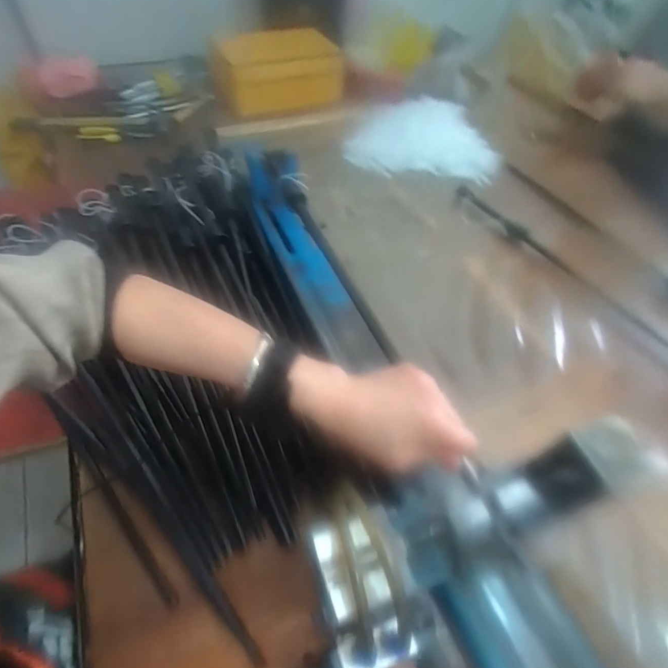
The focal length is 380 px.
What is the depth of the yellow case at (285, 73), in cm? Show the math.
Edges: (213, 80), (344, 64)
Real size: about 30.6 cm
Size in pixels = sqrt((344 - 213)^2 + (80 - 64)^2) = 132 px
Depth = focal length * real size / size in pixels = 380 * 30.6 / 132 = 88.1 cm
